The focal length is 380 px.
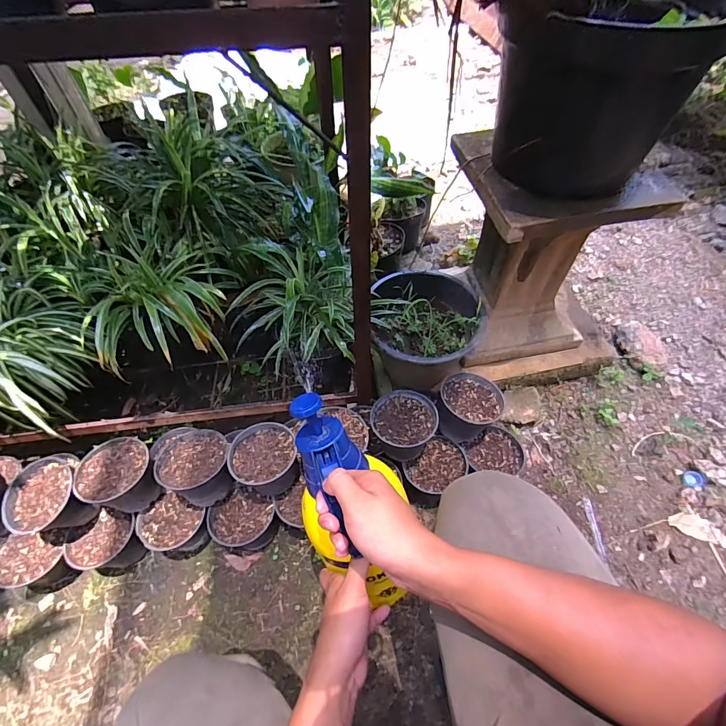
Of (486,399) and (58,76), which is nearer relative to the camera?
(486,399)

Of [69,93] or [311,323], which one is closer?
[311,323]

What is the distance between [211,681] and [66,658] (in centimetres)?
50.2

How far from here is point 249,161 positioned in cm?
96.2

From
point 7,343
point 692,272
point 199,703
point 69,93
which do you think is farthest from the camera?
point 692,272

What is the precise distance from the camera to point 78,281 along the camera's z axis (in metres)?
0.83

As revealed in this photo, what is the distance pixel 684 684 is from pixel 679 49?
0.71 meters

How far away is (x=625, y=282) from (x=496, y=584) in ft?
4.24

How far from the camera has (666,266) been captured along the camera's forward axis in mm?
1287

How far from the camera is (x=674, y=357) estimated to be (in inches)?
42.03

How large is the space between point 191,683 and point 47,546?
1.755 feet

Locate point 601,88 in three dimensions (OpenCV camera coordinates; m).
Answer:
(0.339, -0.388, 0.568)

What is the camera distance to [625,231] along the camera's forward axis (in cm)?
140.9

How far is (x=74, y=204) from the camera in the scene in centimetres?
85.5

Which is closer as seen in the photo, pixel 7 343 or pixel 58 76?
pixel 7 343

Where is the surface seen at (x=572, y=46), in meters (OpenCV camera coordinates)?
(0.273, -0.409, 0.522)

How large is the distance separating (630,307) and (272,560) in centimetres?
124.2

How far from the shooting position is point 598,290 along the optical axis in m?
1.22

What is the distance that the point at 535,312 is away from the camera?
3.018 feet

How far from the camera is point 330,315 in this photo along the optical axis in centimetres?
71.2

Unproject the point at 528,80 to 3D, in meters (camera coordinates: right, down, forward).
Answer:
(0.231, -0.390, 0.556)

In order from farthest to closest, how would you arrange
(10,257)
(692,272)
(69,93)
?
(692,272) → (69,93) → (10,257)

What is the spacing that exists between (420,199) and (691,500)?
3.412ft
